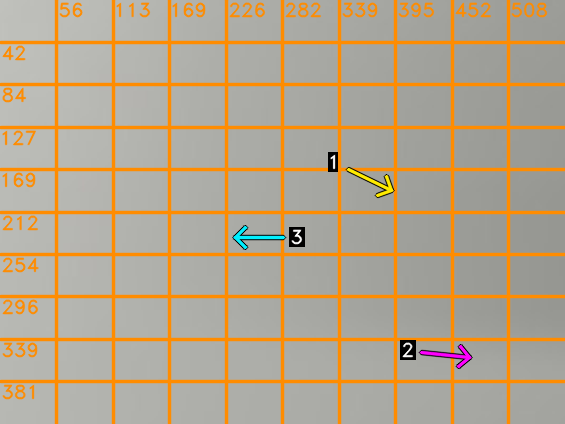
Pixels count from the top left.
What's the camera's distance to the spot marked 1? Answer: 413 mm.
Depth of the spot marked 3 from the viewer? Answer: 416 mm.
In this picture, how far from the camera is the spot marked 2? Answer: 433 mm.
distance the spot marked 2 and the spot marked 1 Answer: 77 mm.
